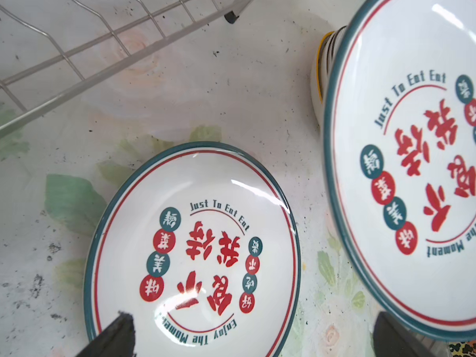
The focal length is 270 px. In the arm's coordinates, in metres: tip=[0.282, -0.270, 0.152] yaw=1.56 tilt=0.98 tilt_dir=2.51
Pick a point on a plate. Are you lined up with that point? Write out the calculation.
Plate: at (195, 251)
Going straight down, the gripper lands at: (134, 298)
Error right in the image ≈ 0.045 m
Error up in the image ≈ 0.029 m
Image right, in the arm's axes = (cos(yaw), sin(yaw)) = (cos(1.56), sin(1.56)) = (0.011, 1.000)
Image up, in the arm's axes = (-sin(yaw), cos(yaw)) = (-1.000, 0.011)
Move = error right · image right + error up · image up = 0.045 · (0.011, 1.000) + 0.029 · (-1.000, 0.011) = (-0.029, 0.045) m
Target = tip + move = (0.282, -0.270) + (-0.029, 0.045) = (0.253, -0.225) m
Length of the move = √((-0.029)² + 0.045²) = 0.054 m
Lined up (within 0.02 m)? 0.054 ≥ 0.02, so no
